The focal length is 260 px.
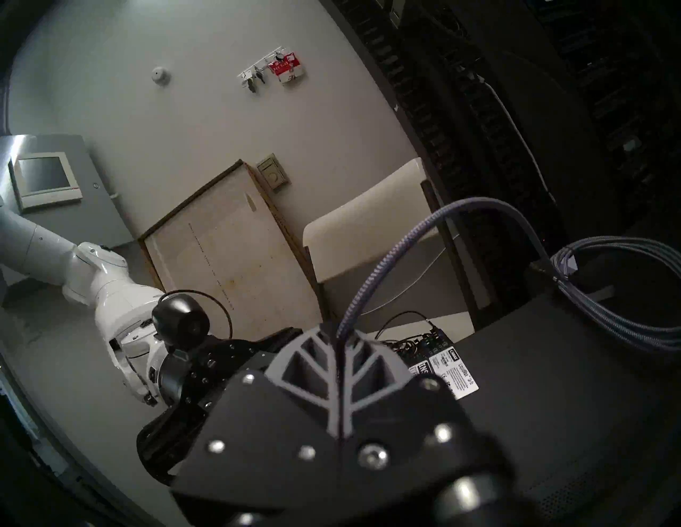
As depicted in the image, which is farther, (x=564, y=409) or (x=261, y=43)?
(x=261, y=43)

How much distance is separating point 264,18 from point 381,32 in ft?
1.701

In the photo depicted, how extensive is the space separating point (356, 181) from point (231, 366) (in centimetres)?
95.0

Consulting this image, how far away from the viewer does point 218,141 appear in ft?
3.379

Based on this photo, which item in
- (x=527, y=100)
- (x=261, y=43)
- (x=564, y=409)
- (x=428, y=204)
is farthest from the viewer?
(x=261, y=43)

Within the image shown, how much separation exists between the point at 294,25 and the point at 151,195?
3.139ft

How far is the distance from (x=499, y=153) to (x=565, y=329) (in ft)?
2.791

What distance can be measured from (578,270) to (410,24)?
0.916m

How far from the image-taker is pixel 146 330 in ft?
0.854

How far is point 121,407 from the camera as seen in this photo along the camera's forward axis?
0.735 meters

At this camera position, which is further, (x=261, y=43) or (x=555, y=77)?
(x=261, y=43)

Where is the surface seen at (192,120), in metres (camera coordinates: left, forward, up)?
(0.614, 1.014, 0.581)

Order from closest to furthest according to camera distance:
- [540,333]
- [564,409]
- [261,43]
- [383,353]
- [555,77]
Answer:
[383,353]
[564,409]
[540,333]
[555,77]
[261,43]

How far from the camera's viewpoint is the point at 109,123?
1023 mm

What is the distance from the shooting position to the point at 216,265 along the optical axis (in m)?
1.015

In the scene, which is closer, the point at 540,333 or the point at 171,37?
the point at 540,333

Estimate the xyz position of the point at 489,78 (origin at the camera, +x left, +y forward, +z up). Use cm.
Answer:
(-54.4, 80.2, 63.7)

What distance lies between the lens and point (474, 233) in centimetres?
95.0

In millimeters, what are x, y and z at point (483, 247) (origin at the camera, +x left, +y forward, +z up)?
(-560, 954, 38)

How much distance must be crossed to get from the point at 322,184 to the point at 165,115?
2.508 feet

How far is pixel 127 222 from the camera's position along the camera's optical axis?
3.689ft

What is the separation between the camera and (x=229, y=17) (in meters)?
0.907

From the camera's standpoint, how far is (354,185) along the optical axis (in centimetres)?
103.9
